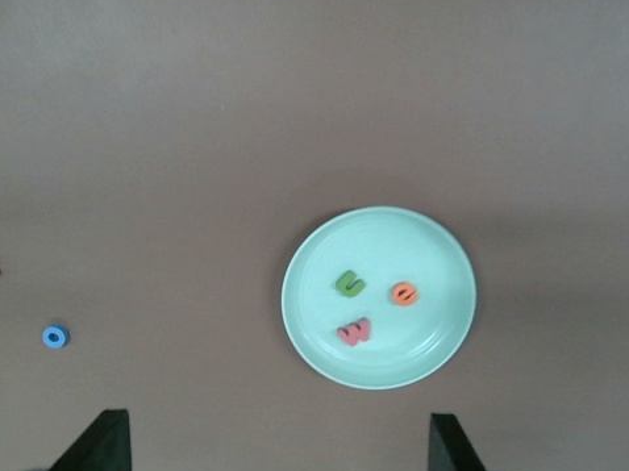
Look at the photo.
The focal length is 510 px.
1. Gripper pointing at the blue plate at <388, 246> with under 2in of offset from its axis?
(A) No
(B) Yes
(A) No
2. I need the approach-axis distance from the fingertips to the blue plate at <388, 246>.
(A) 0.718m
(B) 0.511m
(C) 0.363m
(C) 0.363m
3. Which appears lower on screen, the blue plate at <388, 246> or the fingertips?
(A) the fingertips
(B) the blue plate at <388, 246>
(A) the fingertips
